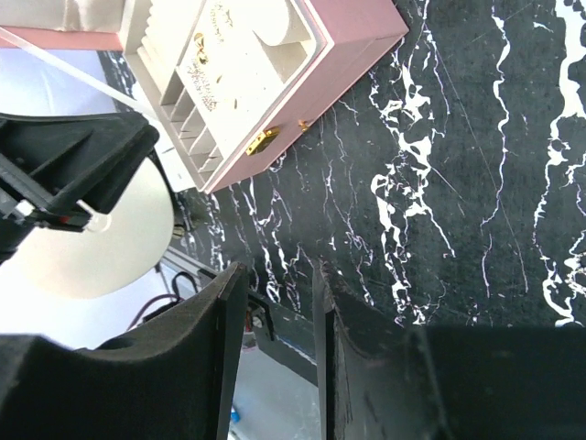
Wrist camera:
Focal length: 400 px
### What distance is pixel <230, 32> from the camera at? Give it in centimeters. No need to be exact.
Approximately 28 cm.

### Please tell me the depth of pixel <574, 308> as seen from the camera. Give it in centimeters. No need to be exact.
About 26 cm from the camera.

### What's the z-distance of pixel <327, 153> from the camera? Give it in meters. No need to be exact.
Depth: 0.37 m.

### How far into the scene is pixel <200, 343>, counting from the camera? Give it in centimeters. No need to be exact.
Around 8 cm.

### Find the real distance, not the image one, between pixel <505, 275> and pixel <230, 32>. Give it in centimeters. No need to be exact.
The distance is about 26 cm.

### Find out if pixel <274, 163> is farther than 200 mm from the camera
Yep

